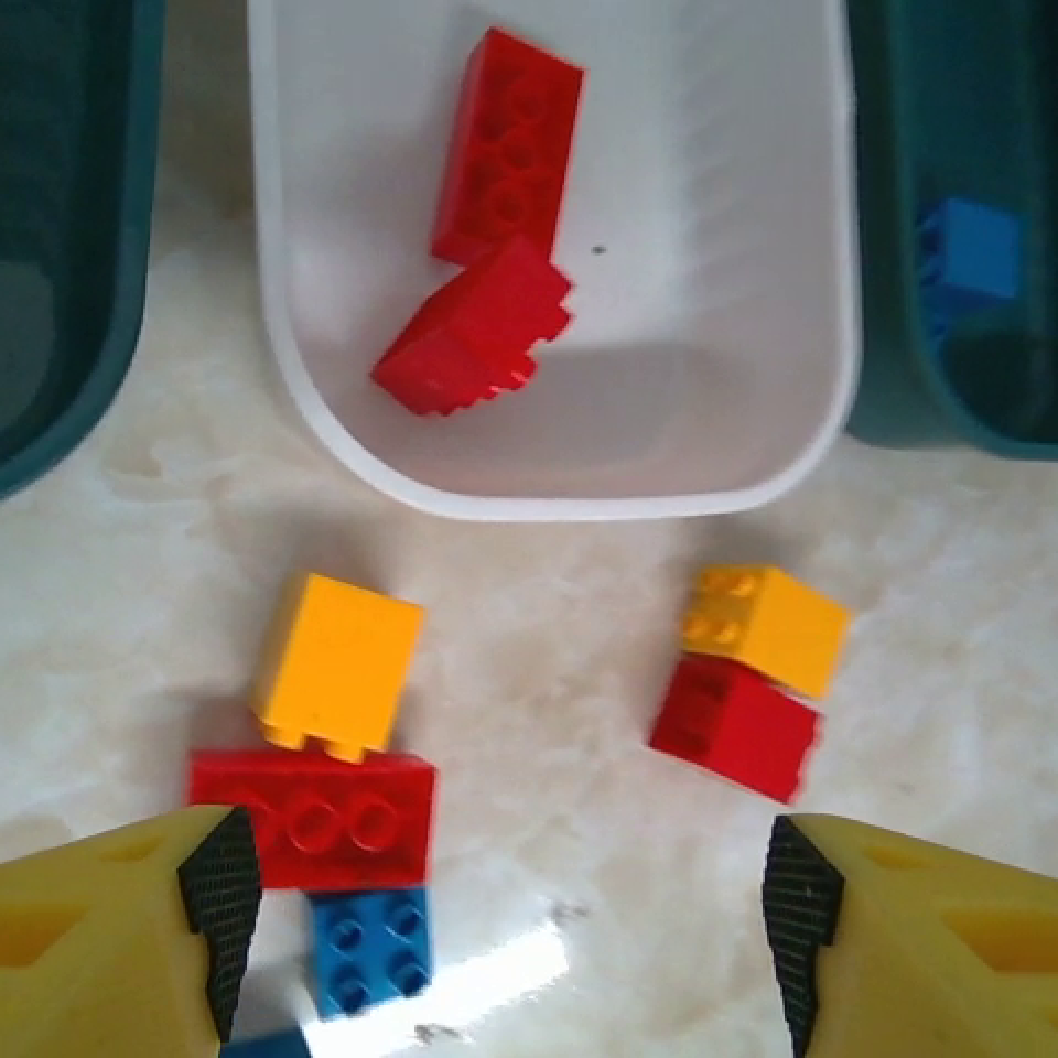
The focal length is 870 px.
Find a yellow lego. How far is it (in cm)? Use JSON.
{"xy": [340, 640], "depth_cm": 21.7}
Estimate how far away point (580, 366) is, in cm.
28.0
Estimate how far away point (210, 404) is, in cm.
23.6
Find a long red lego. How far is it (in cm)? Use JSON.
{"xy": [340, 827], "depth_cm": 22.7}
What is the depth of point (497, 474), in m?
0.27
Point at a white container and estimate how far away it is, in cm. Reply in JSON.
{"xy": [693, 391], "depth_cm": 28.9}
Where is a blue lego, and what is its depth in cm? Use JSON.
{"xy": [371, 935], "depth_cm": 23.0}
